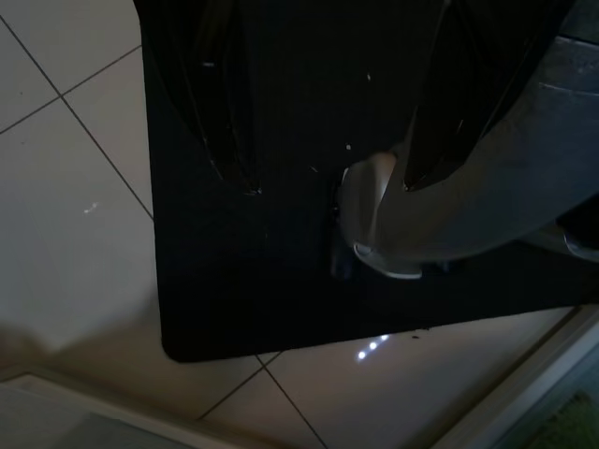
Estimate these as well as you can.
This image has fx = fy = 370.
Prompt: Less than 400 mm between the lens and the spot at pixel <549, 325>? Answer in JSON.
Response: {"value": false}

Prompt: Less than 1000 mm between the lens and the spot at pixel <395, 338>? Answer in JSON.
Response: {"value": true}

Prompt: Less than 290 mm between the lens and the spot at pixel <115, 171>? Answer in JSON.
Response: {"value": false}

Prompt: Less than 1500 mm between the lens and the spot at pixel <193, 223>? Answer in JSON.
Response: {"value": true}

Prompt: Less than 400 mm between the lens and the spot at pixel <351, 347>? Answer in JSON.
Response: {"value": false}

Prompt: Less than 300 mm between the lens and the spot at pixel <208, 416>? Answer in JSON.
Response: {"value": false}

